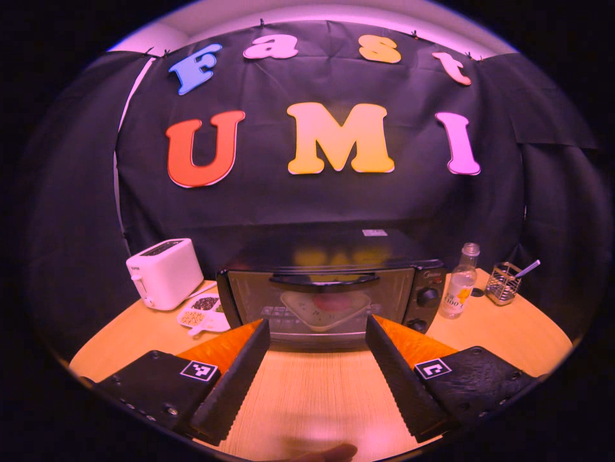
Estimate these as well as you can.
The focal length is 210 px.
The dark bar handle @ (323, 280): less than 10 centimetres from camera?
Nope.
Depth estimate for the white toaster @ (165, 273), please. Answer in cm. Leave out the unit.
38.5
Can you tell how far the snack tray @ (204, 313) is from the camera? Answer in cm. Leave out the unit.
38.4
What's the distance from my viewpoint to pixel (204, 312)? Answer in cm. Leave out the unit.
38.7
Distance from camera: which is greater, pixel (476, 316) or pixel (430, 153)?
pixel (430, 153)
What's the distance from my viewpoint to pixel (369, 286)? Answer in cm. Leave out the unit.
22.5
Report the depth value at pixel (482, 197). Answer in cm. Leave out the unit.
51.9
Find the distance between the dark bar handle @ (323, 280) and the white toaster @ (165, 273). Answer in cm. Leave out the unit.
38.9
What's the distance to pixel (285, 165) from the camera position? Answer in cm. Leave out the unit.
55.8
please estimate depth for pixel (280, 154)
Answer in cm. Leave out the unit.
55.5
